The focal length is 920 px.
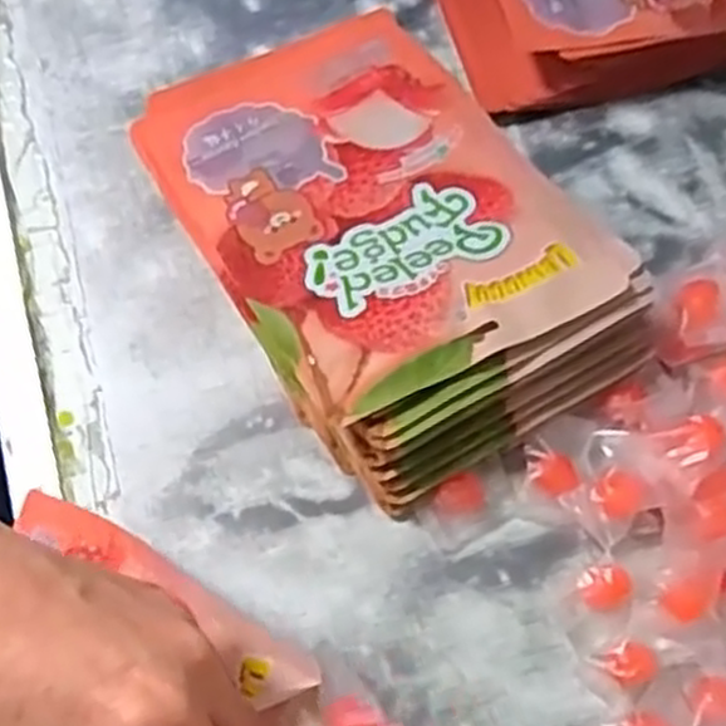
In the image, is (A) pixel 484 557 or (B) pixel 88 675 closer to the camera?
(B) pixel 88 675

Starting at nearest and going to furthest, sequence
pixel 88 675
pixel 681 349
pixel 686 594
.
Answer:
pixel 88 675 < pixel 686 594 < pixel 681 349

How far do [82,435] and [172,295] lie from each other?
0.090 m

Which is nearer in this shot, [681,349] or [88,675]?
[88,675]

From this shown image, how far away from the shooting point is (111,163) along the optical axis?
1.720 ft

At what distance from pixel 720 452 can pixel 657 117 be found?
0.217 m

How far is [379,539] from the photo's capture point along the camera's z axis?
17.47 inches

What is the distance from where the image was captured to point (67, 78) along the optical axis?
1.812 feet

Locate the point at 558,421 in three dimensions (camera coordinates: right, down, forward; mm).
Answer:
(93, 30, 458)

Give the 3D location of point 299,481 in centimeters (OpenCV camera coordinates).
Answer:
(-3.2, 6.0, 45.3)

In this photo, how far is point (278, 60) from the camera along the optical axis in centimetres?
54.5

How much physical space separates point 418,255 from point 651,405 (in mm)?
134

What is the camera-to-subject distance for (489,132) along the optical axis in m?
0.503

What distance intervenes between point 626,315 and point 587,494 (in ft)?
0.277

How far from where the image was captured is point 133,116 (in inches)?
21.12

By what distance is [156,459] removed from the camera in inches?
17.85

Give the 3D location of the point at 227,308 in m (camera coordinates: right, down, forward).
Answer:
(-0.073, -0.027, 0.491)

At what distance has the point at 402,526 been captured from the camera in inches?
17.59

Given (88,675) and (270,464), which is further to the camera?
(270,464)

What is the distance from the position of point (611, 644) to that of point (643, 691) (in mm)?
24

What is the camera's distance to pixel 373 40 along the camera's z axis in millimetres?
537

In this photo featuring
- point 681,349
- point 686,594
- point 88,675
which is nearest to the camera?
point 88,675

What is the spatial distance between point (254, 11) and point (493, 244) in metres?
0.238
